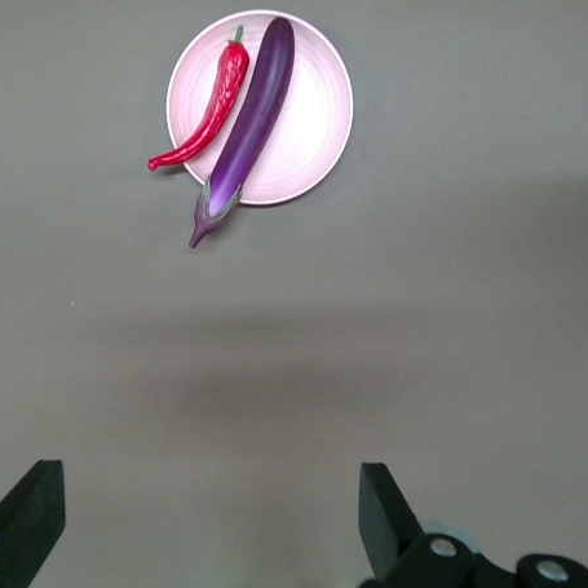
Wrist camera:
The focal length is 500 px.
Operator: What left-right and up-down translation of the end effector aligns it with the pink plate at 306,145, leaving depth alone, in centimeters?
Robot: The lateral and vertical move bringing the gripper in line with the pink plate at 306,145 is 7.7 cm right and 17.9 cm up.
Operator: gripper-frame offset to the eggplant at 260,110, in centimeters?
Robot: The end effector reaches the eggplant at 260,110 with its fingertips after moving 2.5 cm right, 20.7 cm up and 36.5 cm forward.
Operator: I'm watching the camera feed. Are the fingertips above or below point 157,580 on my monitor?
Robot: The fingertips appear above point 157,580 in the picture.
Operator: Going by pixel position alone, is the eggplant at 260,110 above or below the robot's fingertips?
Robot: In the camera image, the eggplant at 260,110 is above the robot's fingertips.
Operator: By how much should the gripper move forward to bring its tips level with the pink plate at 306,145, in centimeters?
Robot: Along the tool axis, the pink plate at 306,145 sits beyond the tool tip by 40.1 cm.
